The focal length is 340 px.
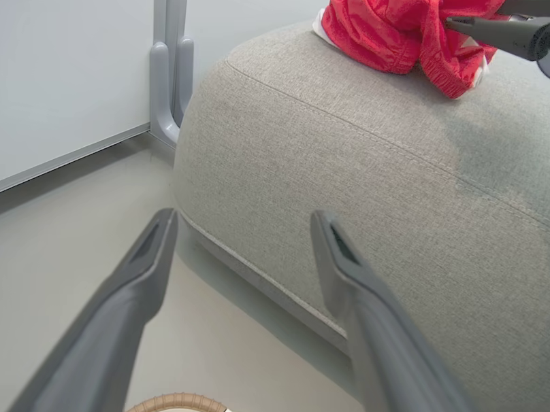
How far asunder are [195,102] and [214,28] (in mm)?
400

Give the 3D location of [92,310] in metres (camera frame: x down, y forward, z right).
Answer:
(0.022, 0.065, -0.038)

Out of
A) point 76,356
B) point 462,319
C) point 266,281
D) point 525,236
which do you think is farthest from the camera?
point 266,281

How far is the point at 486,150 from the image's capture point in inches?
11.91

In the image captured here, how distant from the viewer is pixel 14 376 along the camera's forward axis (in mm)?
360

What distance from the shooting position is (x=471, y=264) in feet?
0.959

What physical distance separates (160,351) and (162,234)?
0.412m

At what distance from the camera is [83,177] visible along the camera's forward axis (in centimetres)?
61.7

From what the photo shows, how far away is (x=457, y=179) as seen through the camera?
11.50 inches

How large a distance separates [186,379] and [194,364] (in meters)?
0.021

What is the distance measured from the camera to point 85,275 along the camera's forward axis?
0.477 metres

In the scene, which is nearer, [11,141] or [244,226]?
[244,226]

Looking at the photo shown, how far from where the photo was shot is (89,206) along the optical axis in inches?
22.46

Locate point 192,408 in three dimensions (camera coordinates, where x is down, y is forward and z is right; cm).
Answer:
(17.2, 27.2, -6.9)

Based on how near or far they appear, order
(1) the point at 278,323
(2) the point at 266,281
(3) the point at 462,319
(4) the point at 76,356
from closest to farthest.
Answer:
(4) the point at 76,356 < (3) the point at 462,319 < (2) the point at 266,281 < (1) the point at 278,323

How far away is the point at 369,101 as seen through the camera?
0.325 metres

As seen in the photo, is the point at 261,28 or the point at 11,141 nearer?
the point at 11,141

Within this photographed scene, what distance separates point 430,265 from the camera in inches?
12.00

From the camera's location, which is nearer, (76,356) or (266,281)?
(76,356)

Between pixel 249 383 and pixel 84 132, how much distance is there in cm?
49.0

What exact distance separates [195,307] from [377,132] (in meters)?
0.357

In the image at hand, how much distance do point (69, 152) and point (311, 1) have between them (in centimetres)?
81.4

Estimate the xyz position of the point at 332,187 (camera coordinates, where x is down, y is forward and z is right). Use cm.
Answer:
(-1.9, 32.0, 5.5)
